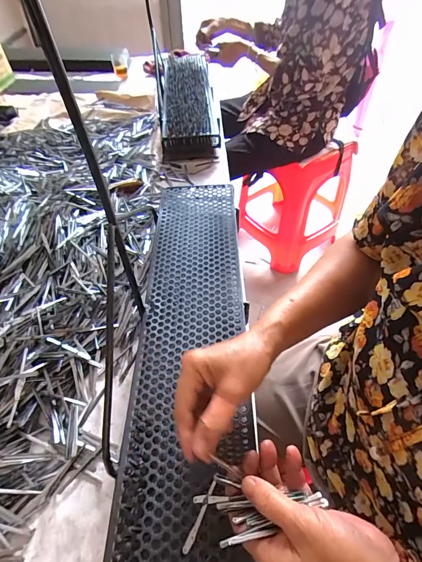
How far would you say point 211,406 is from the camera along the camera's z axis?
28.3 centimetres

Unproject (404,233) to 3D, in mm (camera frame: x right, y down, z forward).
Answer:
(152, -37, 254)

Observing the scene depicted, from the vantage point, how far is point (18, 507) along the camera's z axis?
1.204 feet

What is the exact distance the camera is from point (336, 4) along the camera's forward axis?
0.79m

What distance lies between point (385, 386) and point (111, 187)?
681 mm

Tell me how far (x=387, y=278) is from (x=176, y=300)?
0.28 m

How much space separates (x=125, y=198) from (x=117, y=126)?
432 millimetres

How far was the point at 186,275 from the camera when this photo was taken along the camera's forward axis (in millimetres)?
499

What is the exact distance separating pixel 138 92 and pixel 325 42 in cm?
79.0

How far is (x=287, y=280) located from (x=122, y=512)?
3.945 ft

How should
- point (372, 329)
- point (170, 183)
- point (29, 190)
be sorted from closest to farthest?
point (372, 329) < point (29, 190) < point (170, 183)

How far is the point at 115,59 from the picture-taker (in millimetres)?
1313

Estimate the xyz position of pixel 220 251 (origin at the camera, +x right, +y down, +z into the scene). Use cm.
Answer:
(1.5, -4.8, 53.4)

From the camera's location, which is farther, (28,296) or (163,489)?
(28,296)

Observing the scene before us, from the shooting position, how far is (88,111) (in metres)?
1.08

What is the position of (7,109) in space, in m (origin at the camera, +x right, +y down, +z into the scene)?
(-0.653, -0.550, 1.038)

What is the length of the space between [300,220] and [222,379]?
3.685ft

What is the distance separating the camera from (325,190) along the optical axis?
1.44 m

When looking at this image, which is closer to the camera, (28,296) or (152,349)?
(152,349)

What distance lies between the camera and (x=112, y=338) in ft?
1.64

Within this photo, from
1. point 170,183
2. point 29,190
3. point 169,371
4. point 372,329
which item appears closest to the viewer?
point 372,329

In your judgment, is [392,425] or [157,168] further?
[157,168]

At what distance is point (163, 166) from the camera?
0.84 m
